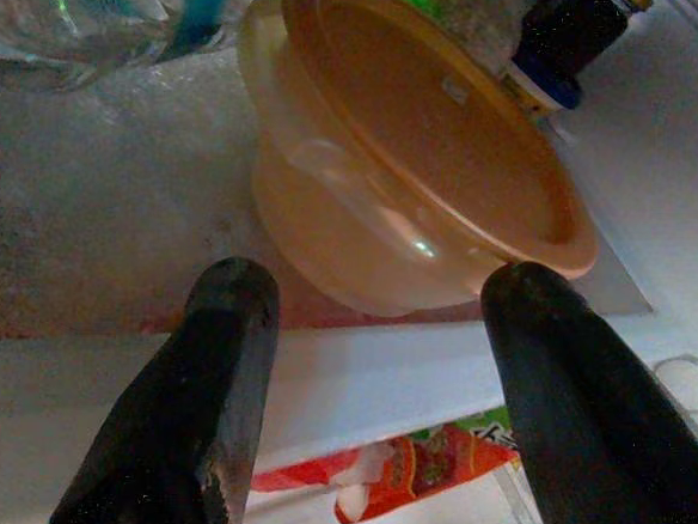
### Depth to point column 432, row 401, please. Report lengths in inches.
6.6

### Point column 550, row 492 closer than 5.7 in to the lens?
Yes

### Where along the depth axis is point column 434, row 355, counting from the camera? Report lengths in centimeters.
18.2

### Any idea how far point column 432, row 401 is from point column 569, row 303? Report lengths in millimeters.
96

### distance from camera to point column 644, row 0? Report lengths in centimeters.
36.9

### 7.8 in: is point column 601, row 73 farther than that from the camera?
Yes

